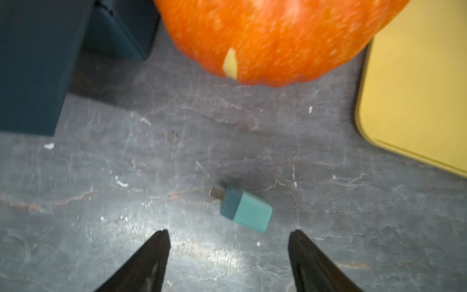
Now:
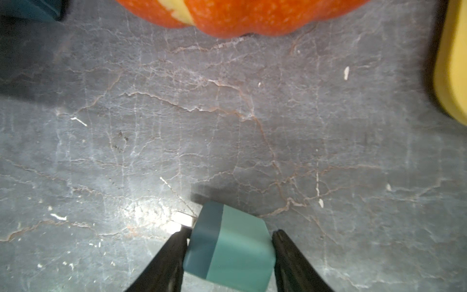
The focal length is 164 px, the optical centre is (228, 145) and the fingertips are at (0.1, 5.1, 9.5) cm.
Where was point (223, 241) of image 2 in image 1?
[244, 198]
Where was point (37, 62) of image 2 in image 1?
[123, 82]
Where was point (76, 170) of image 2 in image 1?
[139, 152]
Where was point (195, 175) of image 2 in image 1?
[219, 162]
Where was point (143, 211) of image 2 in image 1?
[183, 183]
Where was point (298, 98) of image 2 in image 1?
[283, 121]
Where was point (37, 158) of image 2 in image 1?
[112, 142]
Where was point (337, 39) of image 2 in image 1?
[306, 90]
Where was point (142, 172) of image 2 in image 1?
[185, 157]
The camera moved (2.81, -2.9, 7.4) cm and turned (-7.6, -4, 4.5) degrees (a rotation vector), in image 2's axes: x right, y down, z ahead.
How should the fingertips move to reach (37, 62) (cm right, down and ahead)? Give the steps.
Same point in image 1: (123, 82)
Lens distortion: small
Without the rotation = (123, 82) rotated by (7.6, 4, -4.5) degrees = (128, 67)
Shift in x = 128 - 37 = 91 px
Pixels from centre = 128 - 228 = -100 px
Depth = (focal length * move right - pixels from centre * move ahead) / shift = (164 * 2.81 - (-100) * 7.4) / 91 = (460.84 - (-740)) / 91 = 1200.84 / 91 = 13.2 cm
Right of the camera ~ -15.5 cm
Down from the camera ~ -6.3 cm
From the fingertips = (right, down, depth) - fingertips = (-15.5, -6.3, 13.2) - (0.1, 5.1, 9.5) = (-15.6, -11.4, 3.7) cm
Would closing now pinch that exact spot? no
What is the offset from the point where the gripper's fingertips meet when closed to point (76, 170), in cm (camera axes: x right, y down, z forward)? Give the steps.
Same point in image 1: (139, 152)
Lens distortion: small
Without the rotation = (139, 152) rotated by (7.6, 4, -4.5) degrees = (153, 137)
Shift in x = 153 - 76 = 77 px
Pixels from centre = 153 - 228 = -75 px
Depth = (focal length * move right - pixels from centre * move ahead) / shift = (164 * 2.81 - (-75) * 7.4) / 77 = (460.84 - (-555)) / 77 = 1015.84 / 77 = 13.2 cm
Right of the camera = (x - centre x) * depth / focal length = (76 - 228) * 13.2 / 164 = -12.2 cm
Down from the camera = (y - centre y) * depth / focal length = (170 - 145) * 13.2 / 164 = 2.0 cm
From the fingertips = (right, down, depth) - fingertips = (-12.2, 2.0, 13.2) - (0.1, 5.1, 9.5) = (-12.3, -3.1, 3.7) cm
Would closing now pinch that exact spot? no
